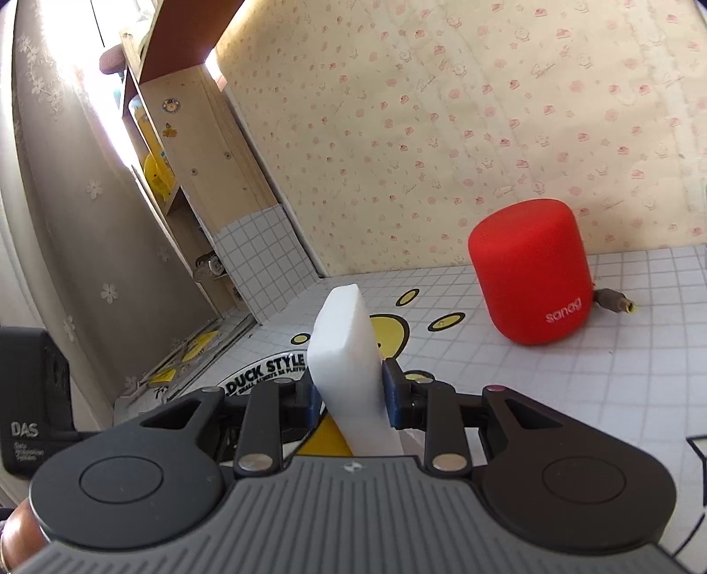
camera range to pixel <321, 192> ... 44.8 cm
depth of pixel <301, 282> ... 55.0 cm
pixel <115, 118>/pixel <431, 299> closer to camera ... pixel <431, 299>
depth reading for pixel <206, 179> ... 45.1 cm
